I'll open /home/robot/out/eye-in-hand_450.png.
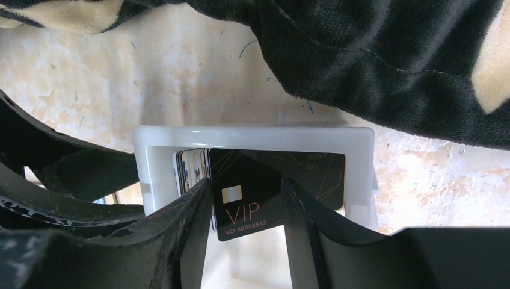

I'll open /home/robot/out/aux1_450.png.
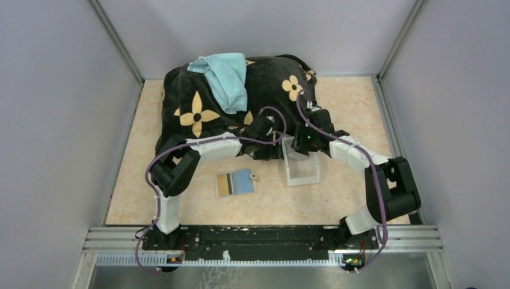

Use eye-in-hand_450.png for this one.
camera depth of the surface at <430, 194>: 0.168 m
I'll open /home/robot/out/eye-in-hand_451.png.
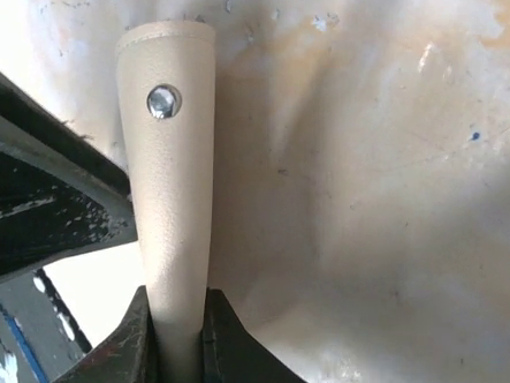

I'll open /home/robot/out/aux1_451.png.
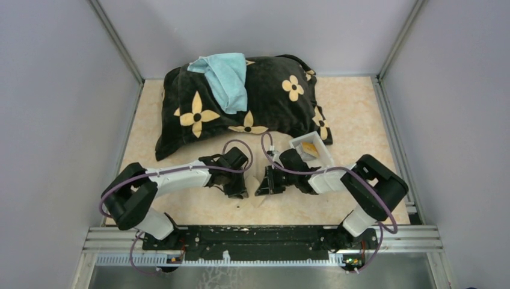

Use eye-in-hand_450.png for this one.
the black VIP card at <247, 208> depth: 0.141 m
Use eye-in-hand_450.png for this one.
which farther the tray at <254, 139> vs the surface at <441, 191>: the surface at <441, 191>
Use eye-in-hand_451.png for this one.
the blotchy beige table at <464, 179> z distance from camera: 0.103 m
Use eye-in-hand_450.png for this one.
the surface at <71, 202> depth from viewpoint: 0.124 m
